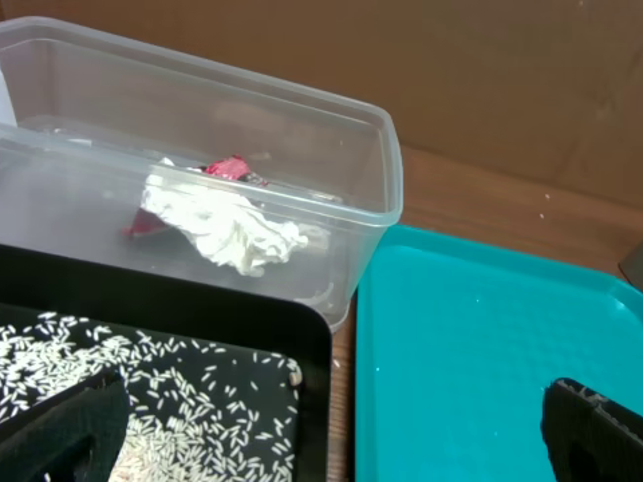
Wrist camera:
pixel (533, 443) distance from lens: 0.275 m.
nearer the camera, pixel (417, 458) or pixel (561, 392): Pixel (561, 392).
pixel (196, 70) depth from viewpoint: 0.380 m.
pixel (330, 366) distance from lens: 0.242 m.
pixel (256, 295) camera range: 0.262 m.
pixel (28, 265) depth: 0.255 m.
